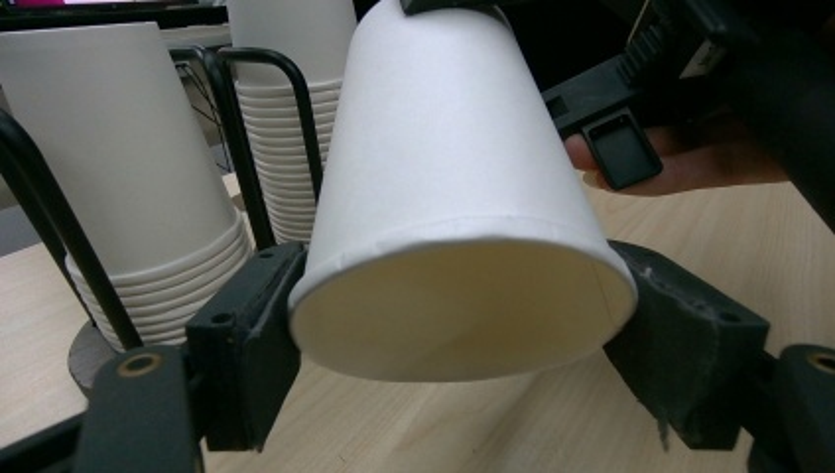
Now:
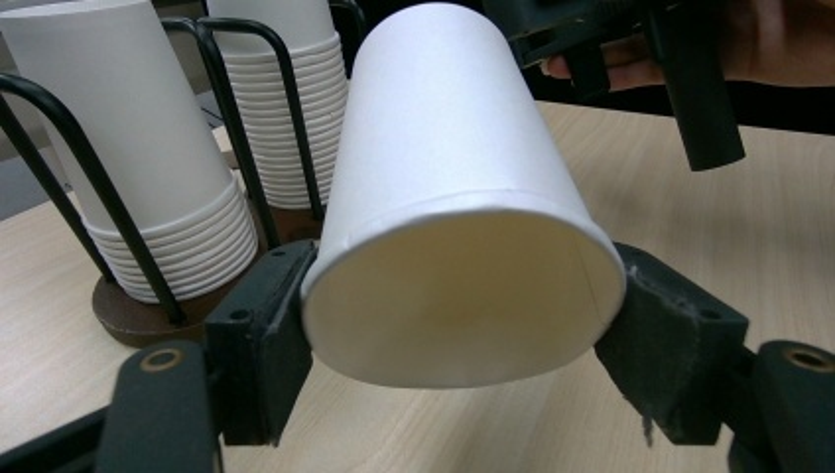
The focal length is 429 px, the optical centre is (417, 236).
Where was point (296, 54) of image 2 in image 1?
[319, 87]
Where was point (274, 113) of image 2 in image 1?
[291, 151]
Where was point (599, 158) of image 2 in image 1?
[661, 214]
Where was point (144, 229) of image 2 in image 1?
[124, 273]
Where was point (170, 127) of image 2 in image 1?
[162, 160]
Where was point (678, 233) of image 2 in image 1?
[769, 313]
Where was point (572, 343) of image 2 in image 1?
on the gripper
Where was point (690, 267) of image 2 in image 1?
hidden
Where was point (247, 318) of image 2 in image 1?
on the gripper
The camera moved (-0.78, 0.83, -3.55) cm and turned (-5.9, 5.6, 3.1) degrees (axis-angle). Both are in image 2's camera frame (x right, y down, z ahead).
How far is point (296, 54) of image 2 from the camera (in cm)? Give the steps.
Match in image 1: (319, 87)
Lens distortion: small
Corrected for the turn = (319, 87) rotated by (5.9, -5.6, -3.1) degrees = (259, 37)
Parallax in x = 259 - 296 = -37 px
Pixels from centre = 259 - 417 = -158 px
Depth = (focal length * move right - pixels from centre * move ahead) / parallax = (429 * (-0.78) - (-158) * (-3.55)) / (-37) = (-334.62 - 560.9) / (-37) = -895.52 / (-37) = 24.2 cm
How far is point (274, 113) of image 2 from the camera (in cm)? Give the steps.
Match in image 1: (291, 151)
Lens distortion: small
Corrected for the turn = (291, 151) rotated by (5.9, -5.6, -3.1) degrees = (234, 109)
Parallax in x = 234 - 274 = -40 px
Pixels from centre = 234 - 417 = -183 px
Depth = (focal length * move right - pixels from centre * move ahead) / parallax = (429 * (-0.78) - (-183) * (-3.55)) / (-40) = (-334.62 - 649.65) / (-40) = -984.27 / (-40) = 24.6 cm
